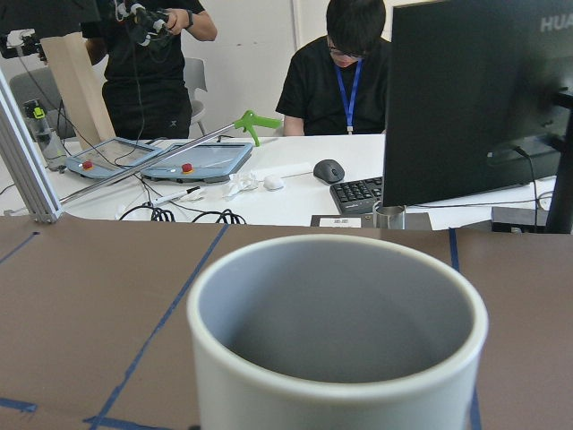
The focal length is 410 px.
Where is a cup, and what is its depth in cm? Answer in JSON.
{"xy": [323, 331], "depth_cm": 14.0}
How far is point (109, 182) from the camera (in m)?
1.205
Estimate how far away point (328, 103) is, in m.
1.616
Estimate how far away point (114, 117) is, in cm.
167.4
